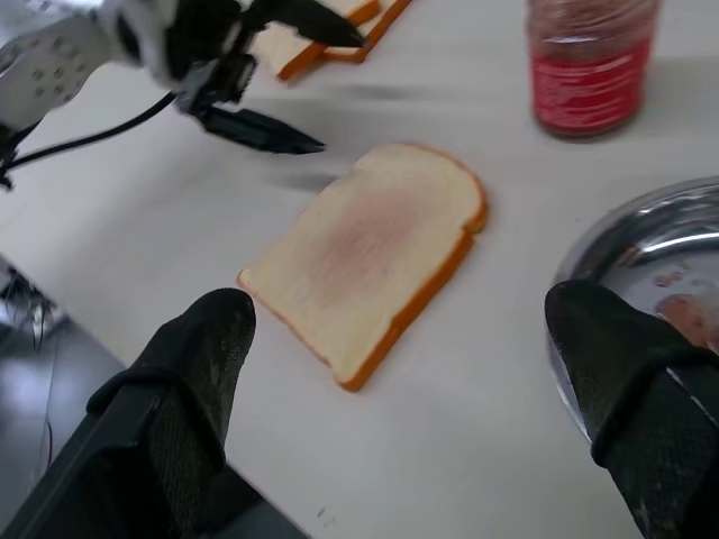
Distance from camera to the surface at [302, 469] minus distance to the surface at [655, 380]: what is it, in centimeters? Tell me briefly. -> Around 13.9 cm deeper.
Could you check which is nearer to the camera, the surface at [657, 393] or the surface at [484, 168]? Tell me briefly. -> Closer: the surface at [657, 393]
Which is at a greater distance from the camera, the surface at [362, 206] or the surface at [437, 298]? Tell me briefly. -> It would be the surface at [362, 206].
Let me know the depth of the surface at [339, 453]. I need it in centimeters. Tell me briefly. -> Around 20.2 cm.
